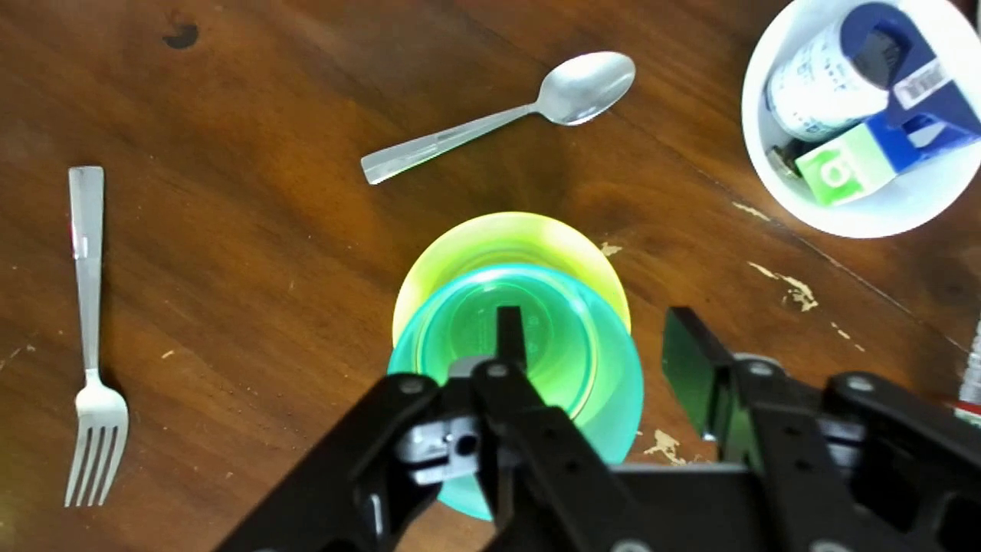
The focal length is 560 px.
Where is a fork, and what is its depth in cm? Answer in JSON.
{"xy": [100, 405], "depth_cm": 32.0}
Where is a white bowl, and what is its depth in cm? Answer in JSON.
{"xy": [887, 213], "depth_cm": 30.3}
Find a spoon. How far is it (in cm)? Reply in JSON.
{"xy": [587, 83], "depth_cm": 32.3}
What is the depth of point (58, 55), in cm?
31.3
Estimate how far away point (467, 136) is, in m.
0.322
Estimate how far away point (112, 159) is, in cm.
31.7
